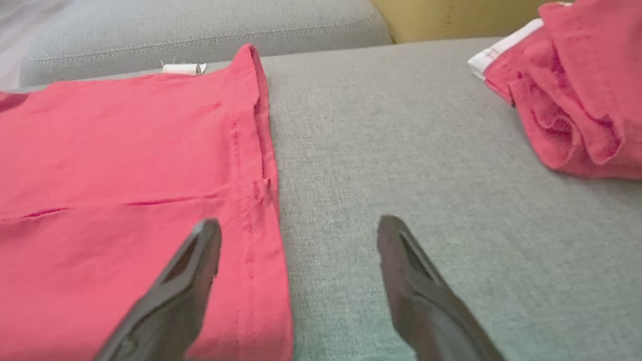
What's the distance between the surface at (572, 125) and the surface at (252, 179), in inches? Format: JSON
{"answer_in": 6.1}
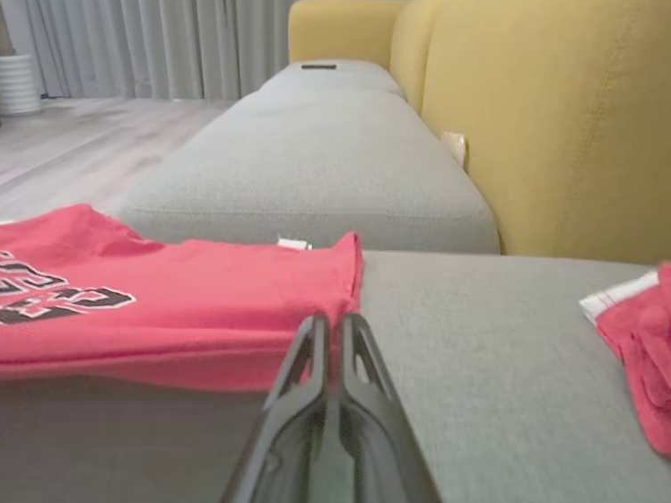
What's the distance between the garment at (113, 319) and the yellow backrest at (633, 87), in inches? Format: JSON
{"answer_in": 20.6}
